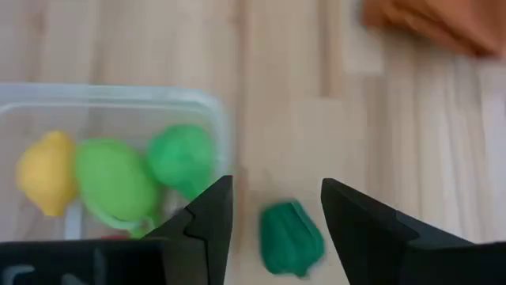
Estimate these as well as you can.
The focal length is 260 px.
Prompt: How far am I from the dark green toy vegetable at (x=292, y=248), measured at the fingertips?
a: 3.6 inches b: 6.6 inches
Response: a

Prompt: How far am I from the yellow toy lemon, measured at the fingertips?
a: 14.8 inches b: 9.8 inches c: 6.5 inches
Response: c

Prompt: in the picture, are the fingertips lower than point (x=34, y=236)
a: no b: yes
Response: a

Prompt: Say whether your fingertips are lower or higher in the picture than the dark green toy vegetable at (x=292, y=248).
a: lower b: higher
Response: b

